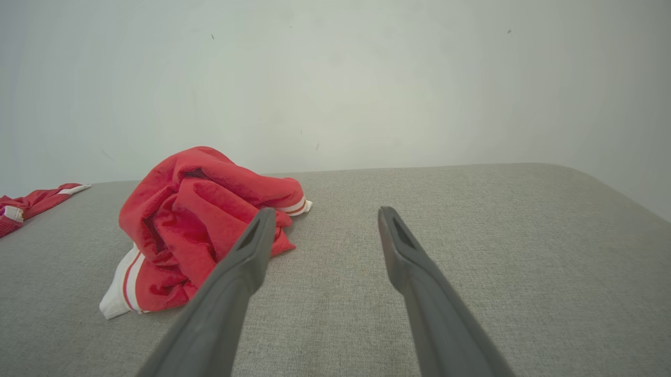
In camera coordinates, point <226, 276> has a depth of eight centimetres.
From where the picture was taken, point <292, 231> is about twenty-nine centimetres away.
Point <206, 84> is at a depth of fifty-six centimetres.
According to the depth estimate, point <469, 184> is thirty-six centimetres from the camera.
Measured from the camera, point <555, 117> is fifty-one centimetres away.
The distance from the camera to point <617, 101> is forty-eight centimetres.
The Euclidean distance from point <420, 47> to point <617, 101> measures forty-one centimetres.
